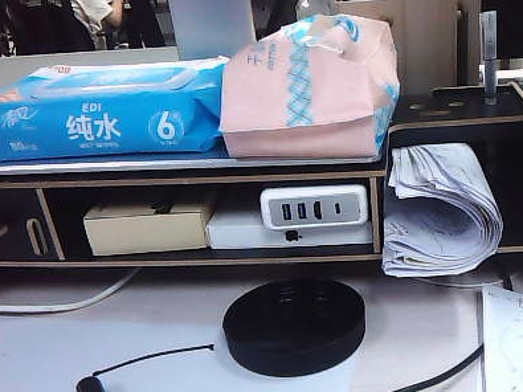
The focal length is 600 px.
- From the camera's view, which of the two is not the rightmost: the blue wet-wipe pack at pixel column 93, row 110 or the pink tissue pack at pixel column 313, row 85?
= the blue wet-wipe pack
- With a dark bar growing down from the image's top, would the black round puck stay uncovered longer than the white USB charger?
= yes
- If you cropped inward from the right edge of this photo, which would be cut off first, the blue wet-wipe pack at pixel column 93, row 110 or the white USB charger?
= the white USB charger
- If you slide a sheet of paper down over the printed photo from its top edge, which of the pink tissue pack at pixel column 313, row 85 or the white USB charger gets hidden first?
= the pink tissue pack
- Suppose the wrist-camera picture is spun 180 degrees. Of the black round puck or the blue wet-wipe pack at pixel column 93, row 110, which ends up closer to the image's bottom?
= the blue wet-wipe pack
